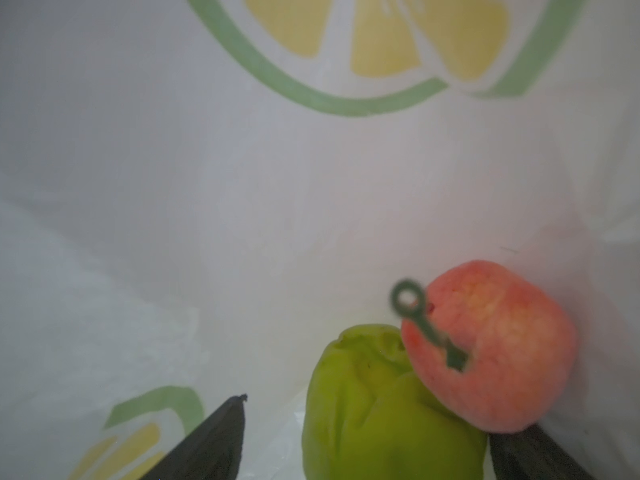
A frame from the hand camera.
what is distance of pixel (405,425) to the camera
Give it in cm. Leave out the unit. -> 7.5
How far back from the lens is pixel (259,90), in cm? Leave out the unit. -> 19.3
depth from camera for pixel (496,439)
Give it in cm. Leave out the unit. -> 7.5
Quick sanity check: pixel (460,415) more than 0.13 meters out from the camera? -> No.
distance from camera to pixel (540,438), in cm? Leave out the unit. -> 6.6
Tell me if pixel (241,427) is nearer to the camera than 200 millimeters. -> Yes.
